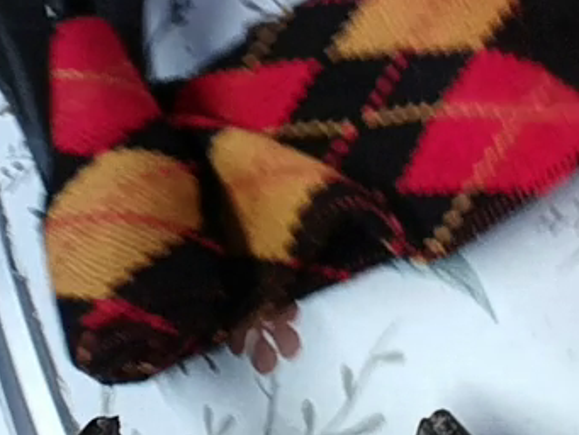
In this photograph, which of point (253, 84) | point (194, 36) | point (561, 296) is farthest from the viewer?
point (194, 36)

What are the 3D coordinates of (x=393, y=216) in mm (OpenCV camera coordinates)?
(20, 0, 109)

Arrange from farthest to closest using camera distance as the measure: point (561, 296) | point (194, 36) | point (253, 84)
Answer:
point (194, 36)
point (253, 84)
point (561, 296)

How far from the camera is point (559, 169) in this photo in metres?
0.095

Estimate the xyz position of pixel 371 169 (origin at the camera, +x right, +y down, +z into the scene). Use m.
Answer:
(0.017, -0.010, 0.117)

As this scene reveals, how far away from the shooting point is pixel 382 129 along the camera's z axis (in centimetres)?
11.8

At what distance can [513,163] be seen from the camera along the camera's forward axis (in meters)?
0.100

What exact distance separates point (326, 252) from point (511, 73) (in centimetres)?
5.1

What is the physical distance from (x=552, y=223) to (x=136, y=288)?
8.3cm

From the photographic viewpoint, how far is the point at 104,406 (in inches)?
5.34

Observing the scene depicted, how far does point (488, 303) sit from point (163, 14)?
135 mm

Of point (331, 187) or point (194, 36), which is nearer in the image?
point (331, 187)

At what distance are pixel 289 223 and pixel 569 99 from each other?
5.7 centimetres

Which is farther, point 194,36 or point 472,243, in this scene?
point 194,36

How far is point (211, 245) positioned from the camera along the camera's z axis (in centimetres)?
11.6

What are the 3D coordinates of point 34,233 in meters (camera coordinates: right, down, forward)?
(-0.078, 0.006, 0.166)

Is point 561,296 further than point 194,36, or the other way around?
point 194,36

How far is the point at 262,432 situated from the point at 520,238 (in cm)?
6.8

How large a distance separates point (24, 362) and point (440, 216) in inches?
4.69

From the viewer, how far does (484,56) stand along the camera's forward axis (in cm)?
10.9

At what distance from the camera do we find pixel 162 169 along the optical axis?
11.6cm

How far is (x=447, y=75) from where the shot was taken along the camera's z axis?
4.46 inches

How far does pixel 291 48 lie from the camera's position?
13.4cm
